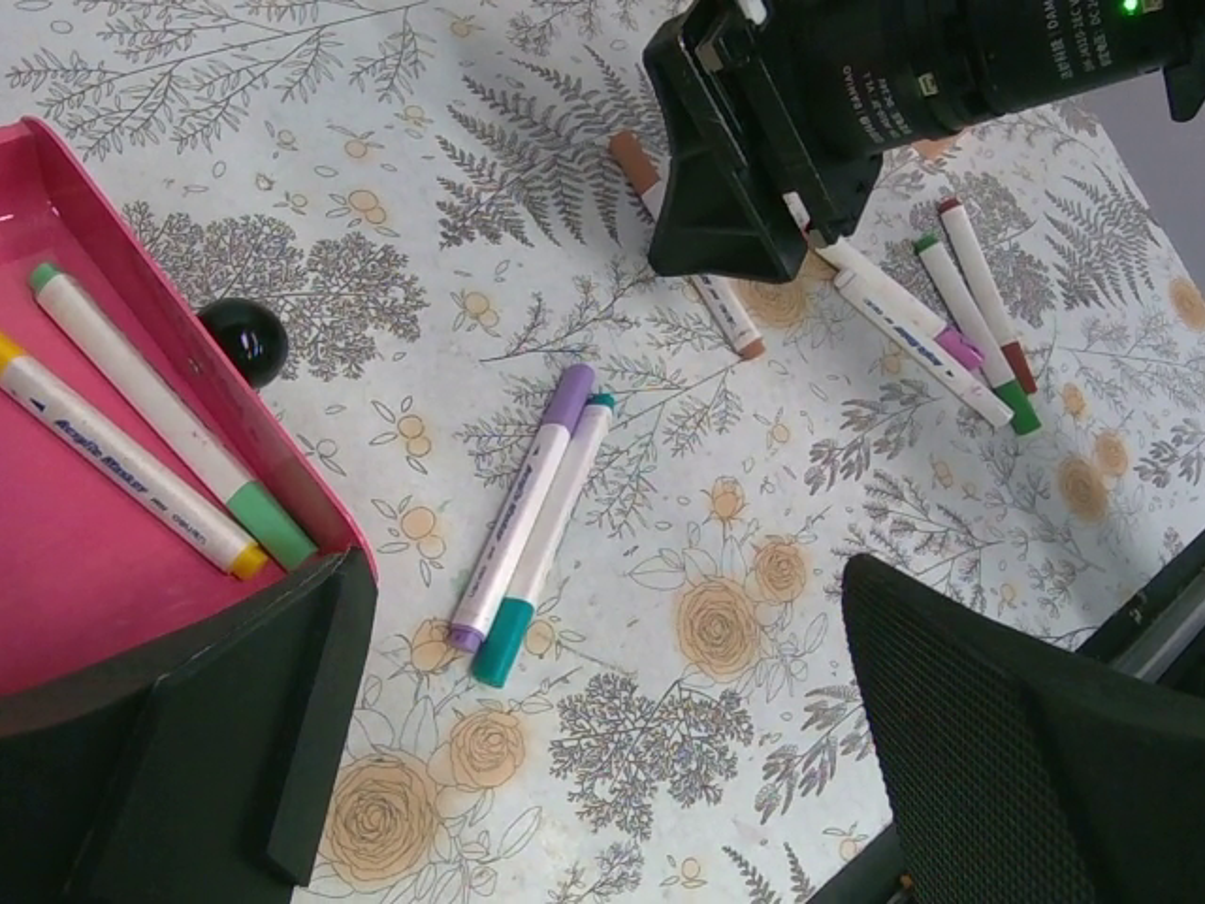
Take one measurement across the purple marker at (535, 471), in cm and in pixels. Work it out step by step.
True size ≈ 12.2 cm
Opposite edges: (459, 649), (582, 365)
Size in the image = √((582 - 459)² + (649 - 365)²) = 309 px
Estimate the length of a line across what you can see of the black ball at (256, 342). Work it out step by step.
True size ≈ 2.8 cm
Opposite edges: (224, 299), (278, 371)
Size in the image = √((278 - 224)² + (371 - 299)²) = 90 px
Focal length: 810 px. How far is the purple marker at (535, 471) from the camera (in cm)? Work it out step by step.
Depth = focal length · true size / size in the image = 810 · 12.2 / 309 = 32.0 cm
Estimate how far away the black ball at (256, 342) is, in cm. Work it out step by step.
Depth = focal length · true size / size in the image = 810 · 2.8 / 90 = 25.2 cm
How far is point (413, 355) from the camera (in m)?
0.31
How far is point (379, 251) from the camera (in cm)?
31.9
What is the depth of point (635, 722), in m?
0.31
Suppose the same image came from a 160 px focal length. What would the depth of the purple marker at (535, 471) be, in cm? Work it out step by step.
Depth = focal length · true size / size in the image = 160 · 12.2 / 309 = 6.3 cm
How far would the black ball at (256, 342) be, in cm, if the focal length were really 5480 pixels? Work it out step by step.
Depth = focal length · true size / size in the image = 5480 · 2.8 / 90 = 170.5 cm
